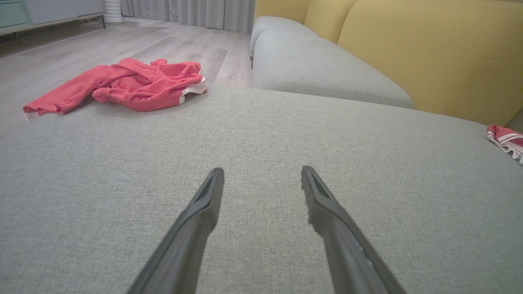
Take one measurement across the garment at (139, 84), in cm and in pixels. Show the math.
Real span ≈ 25.8 cm
Opposite edges: (57, 87), (204, 82)
Apparent span = √((204 − 57)² + (87 − 82)²) = 147 px
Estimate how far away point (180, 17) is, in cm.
320.1
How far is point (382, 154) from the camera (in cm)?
28.1
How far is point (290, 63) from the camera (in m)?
0.720
